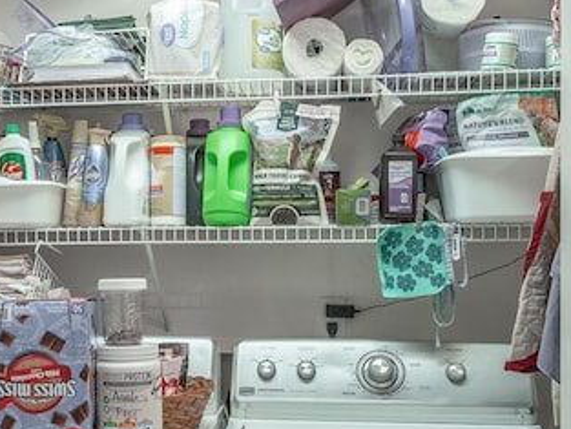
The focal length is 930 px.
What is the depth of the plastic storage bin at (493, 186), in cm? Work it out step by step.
Edges: (436, 187), (546, 183)
Actual size ≈ 24.7 cm
Size in pixels = √((546 − 436)² + (187 − 183)²) = 110 px
Depth = focal length × actual size ÷ size in pixels = 930 × 24.7 ÷ 110 = 208.8 cm
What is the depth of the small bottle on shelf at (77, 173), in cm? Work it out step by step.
Edges: (81, 120), (69, 227)
Actual size ≈ 27.4 cm
Size in pixels = √((81 − 69)² + (227 − 120)²) = 108 px
Depth = focal length × actual size ÷ size in pixels = 930 × 27.4 ÷ 108 = 235.9 cm
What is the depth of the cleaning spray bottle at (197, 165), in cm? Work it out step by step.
Edges: (199, 118), (191, 226)
Actual size ≈ 27.3 cm
Size in pixels = √((199 − 191)² + (226 − 118)²) = 108 px
Depth = focal length × actual size ÷ size in pixels = 930 × 27.3 ÷ 108 = 235.1 cm
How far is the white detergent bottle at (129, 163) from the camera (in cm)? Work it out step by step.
Edges: (129, 113), (124, 227)
Actual size ≈ 29.0 cm
Size in pixels = √((129 − 124)² + (227 − 113)²) = 114 px
Depth = focal length × actual size ÷ size in pixels = 930 × 29.0 ÷ 114 = 236.6 cm
